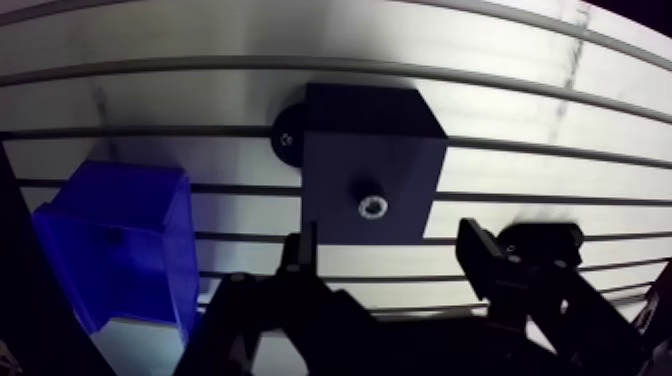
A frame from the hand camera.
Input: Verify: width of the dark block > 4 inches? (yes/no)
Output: No
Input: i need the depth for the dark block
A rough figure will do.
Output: 8 inches
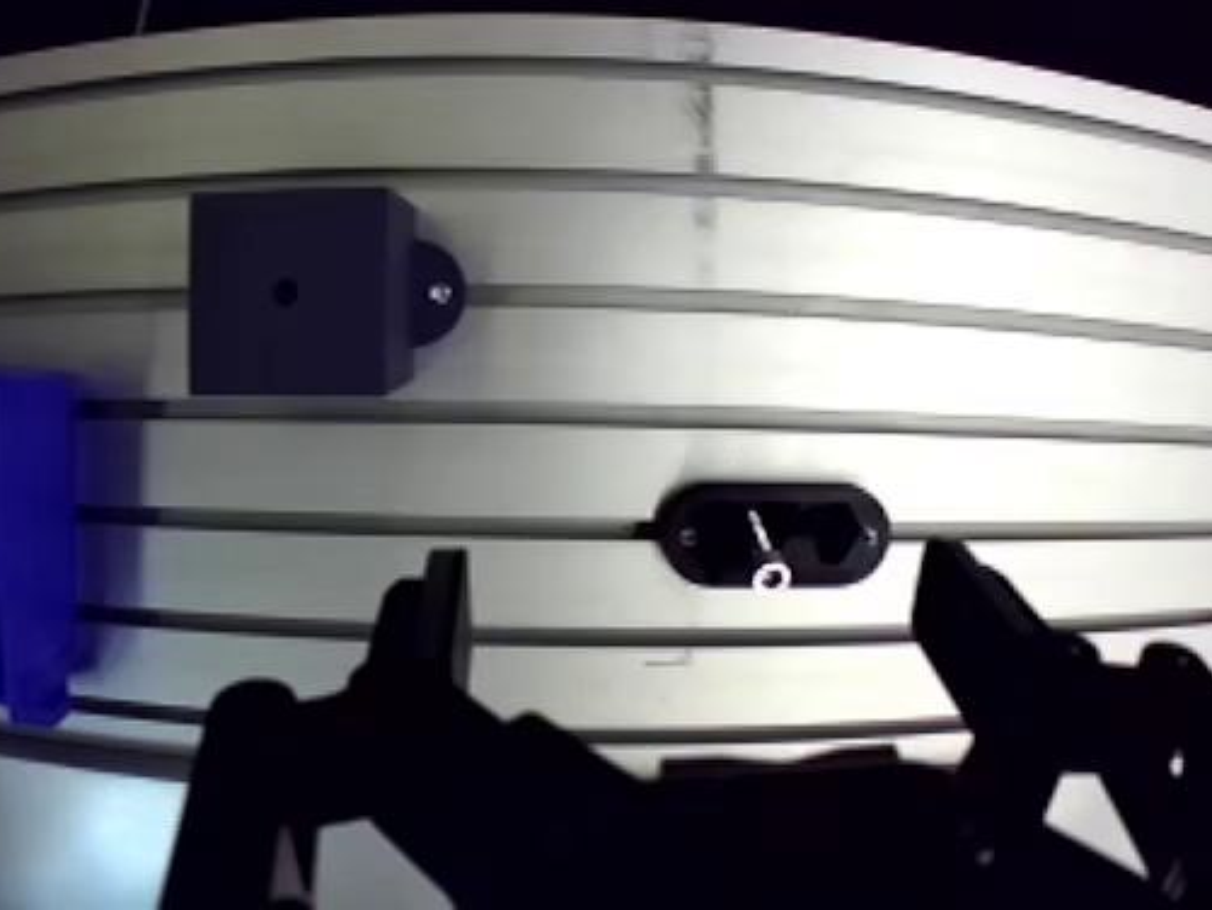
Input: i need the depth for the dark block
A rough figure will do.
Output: 13 inches
